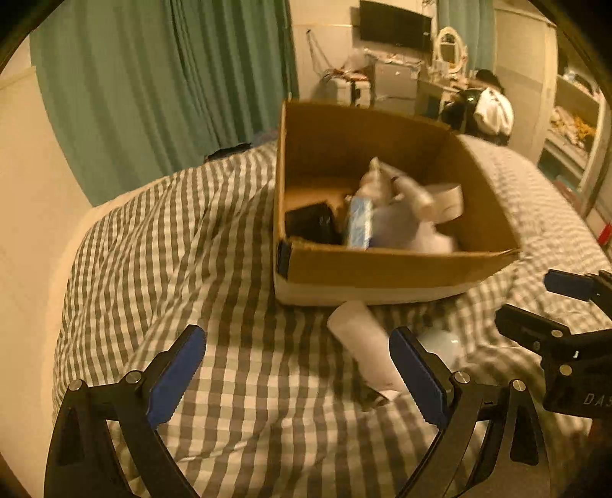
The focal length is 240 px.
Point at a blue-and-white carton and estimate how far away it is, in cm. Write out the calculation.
Pixel: (360, 222)
Endpoints: (347, 221), (372, 223)
Span in the image = √((372 − 347)² + (223 − 221)²) = 25 px
True span ≈ 2.2 cm
Depth = focal length × true span / span in the image = 240 × 2.2 / 25 = 21.1 cm
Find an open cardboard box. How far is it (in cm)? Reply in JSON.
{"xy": [383, 268], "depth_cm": 14.3}
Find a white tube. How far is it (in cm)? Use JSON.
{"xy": [363, 345], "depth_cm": 17.0}
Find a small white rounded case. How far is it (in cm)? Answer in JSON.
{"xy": [440, 343], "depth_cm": 19.3}
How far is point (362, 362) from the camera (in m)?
0.172
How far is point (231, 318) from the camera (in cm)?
20.1
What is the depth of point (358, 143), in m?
0.256
